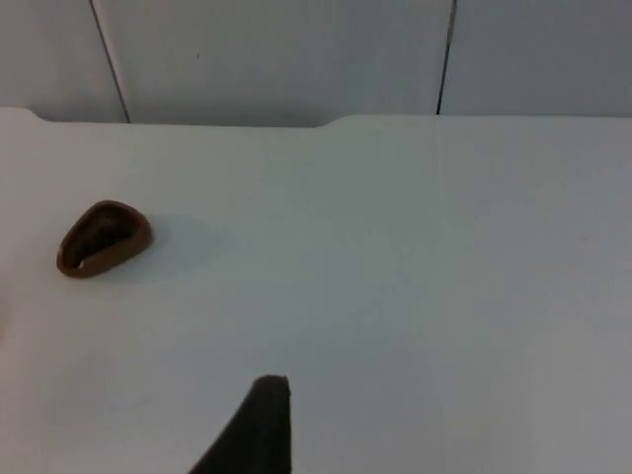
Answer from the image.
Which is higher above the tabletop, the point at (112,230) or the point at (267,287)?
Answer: point at (112,230)
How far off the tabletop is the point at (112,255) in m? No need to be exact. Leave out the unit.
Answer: 0.02
